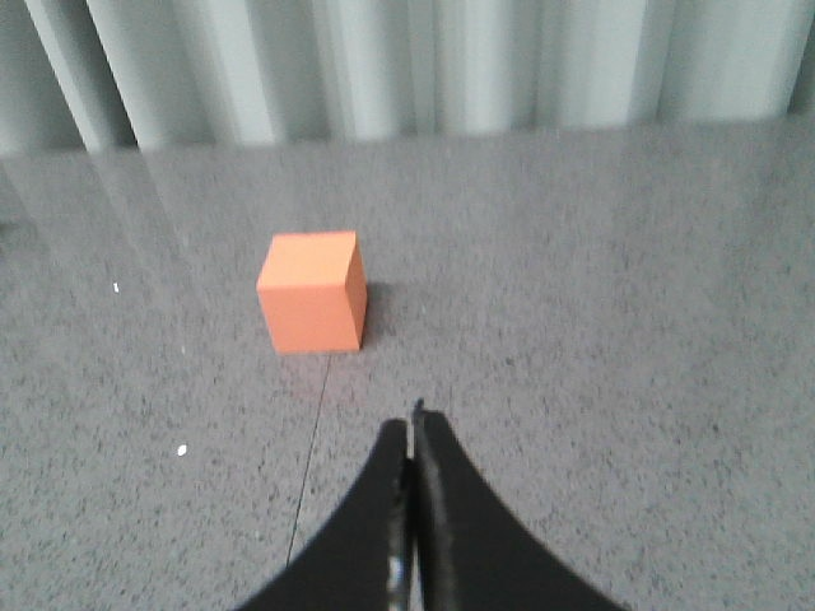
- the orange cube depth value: 407 millimetres
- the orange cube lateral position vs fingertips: Left 64 millimetres
